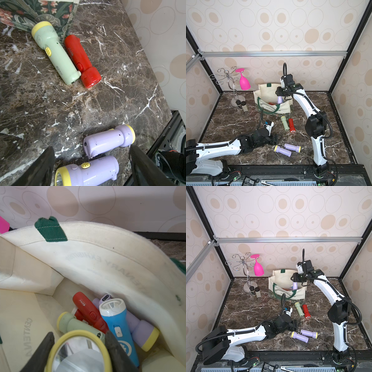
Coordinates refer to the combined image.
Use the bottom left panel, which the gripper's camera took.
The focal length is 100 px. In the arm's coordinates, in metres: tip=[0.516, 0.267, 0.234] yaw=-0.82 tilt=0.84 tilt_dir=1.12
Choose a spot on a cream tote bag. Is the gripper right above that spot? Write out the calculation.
Cream tote bag: pixel (108, 263)
Going straight down, the gripper lands at: (105, 323)
Offset right in the image ≈ 0.025 m
Offset up in the image ≈ 0.087 m
Image right, in the arm's axes = (cos(yaw), sin(yaw)) = (cos(-0.82), sin(-0.82)) = (0.682, -0.731)
Image up, in the arm's axes = (-sin(yaw), cos(yaw)) = (0.731, 0.682)
Move = offset right × image right + offset up × image up = 0.025 × (0.682, -0.731) + 0.087 × (0.731, 0.682) = (0.081, 0.041) m
Target = tip + move = (0.516, 0.267) + (0.081, 0.041) = (0.597, 0.308) m
Distance to move = √(0.081² + 0.041²) = 0.091 m
Lined up (within 0.02 m)? 0.091 ≥ 0.02, so no
